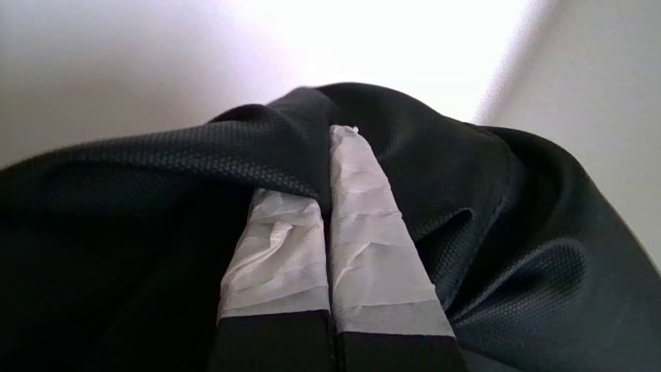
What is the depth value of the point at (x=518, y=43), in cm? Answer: About 57.6 centimeters.
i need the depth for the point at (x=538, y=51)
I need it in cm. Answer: About 59.0 centimeters.
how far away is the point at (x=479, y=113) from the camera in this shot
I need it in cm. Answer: About 61.9 centimeters.
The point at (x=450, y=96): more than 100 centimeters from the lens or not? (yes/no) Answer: No.
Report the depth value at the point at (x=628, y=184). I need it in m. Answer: About 0.586 meters.
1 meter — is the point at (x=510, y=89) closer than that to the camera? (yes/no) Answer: Yes.
